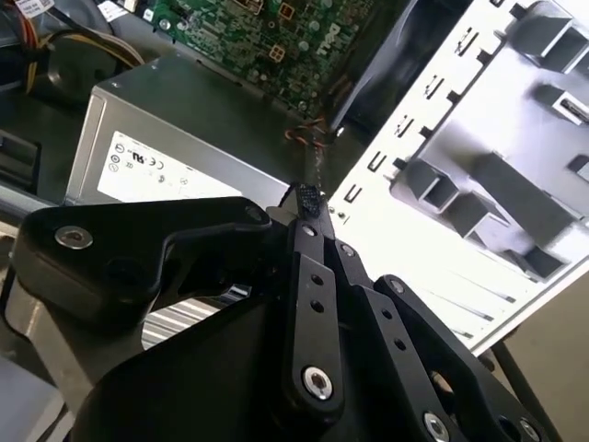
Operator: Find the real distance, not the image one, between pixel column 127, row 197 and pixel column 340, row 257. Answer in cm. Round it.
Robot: In the real scene, pixel column 127, row 197 and pixel column 340, row 257 are separated by 16 centimetres, point to point.
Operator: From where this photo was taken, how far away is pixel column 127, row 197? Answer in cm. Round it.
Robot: The estimated depth of pixel column 127, row 197 from the camera is 22 centimetres.
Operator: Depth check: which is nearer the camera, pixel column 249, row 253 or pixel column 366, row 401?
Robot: In this photo, of pixel column 249, row 253 and pixel column 366, row 401, the one closer to the camera is pixel column 366, row 401.
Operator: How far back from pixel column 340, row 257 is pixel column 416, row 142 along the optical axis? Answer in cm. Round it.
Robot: The front-to-back separation from pixel column 340, row 257 back to pixel column 416, row 142 is 25 centimetres.
